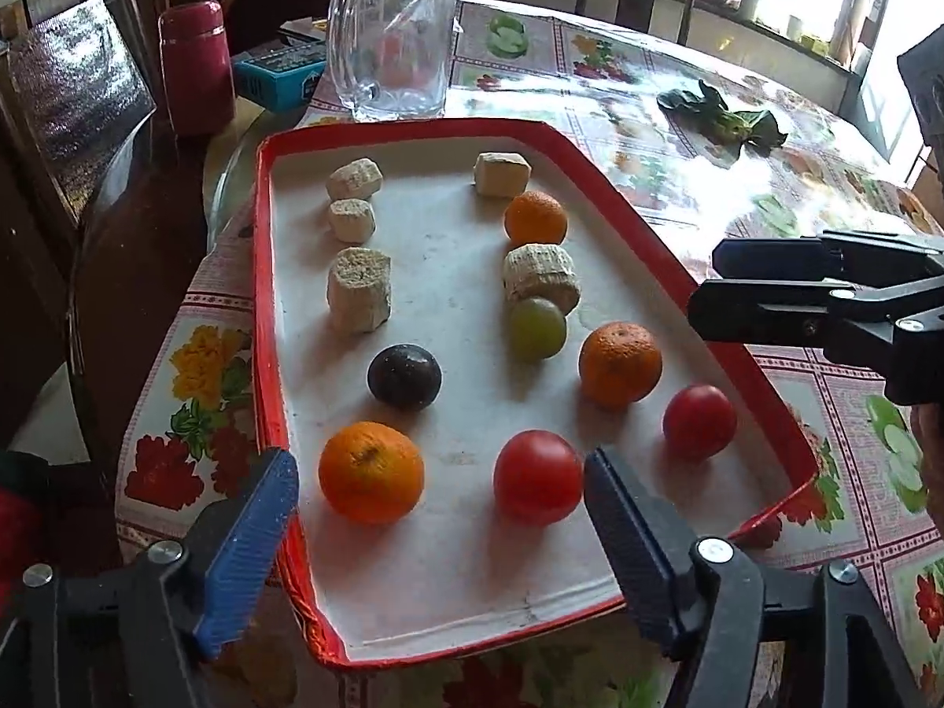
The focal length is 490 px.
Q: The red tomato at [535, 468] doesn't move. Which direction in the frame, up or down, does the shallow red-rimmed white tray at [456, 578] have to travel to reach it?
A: up
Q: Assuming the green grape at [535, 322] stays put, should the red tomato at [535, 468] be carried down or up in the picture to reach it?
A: up
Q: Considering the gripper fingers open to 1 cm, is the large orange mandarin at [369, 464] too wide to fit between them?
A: yes
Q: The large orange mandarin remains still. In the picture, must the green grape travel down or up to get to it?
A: down
